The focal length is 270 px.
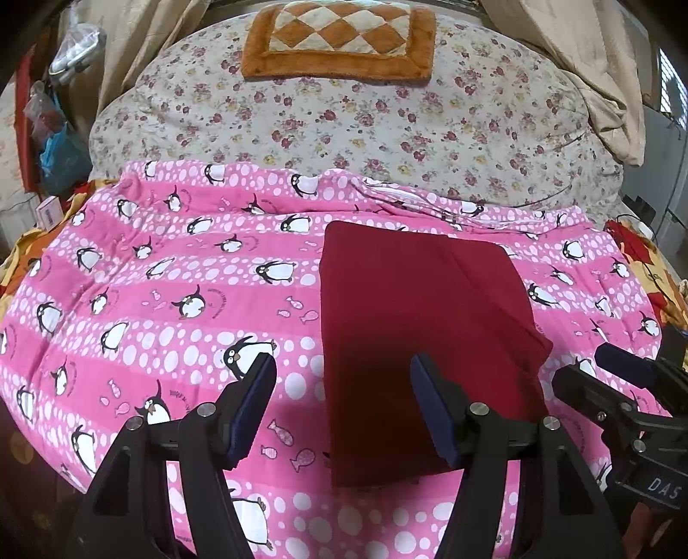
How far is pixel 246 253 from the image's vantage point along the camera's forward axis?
0.36m

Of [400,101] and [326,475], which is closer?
[326,475]

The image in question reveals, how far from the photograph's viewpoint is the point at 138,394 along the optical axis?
7.31 inches

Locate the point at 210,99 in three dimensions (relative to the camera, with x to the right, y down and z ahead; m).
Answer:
(-0.300, -0.423, 0.423)

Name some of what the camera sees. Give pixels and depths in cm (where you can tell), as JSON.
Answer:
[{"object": "orange-and-cream checkered cushion", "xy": [339, 38]}, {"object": "floral quilt", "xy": [353, 128], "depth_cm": 45.1}, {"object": "pink penguin-print blanket", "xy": [171, 275], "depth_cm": 31.0}, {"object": "dark red folded garment", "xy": [412, 336], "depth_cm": 18.5}]

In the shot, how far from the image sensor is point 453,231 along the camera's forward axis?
446 millimetres

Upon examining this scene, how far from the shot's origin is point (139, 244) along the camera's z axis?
1.260ft

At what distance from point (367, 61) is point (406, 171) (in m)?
0.25

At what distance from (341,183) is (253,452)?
0.41 metres

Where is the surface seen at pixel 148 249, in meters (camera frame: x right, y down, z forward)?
(-0.358, -0.072, 0.384)

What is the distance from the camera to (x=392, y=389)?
0.16 meters

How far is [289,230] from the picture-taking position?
442 mm

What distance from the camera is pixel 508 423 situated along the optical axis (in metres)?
0.06

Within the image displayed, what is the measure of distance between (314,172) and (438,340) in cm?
39.5

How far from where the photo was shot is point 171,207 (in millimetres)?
449

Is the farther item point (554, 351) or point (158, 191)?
point (158, 191)

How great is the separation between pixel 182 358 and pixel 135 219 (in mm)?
367
